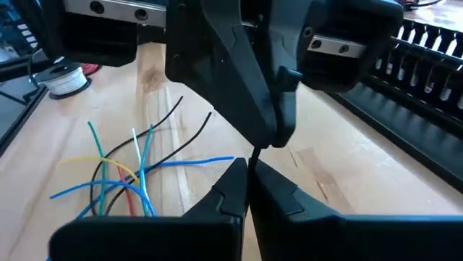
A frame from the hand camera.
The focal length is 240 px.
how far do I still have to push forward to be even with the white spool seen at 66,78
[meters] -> 0.26 m
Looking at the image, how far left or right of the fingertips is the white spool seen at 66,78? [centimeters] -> 26 cm left
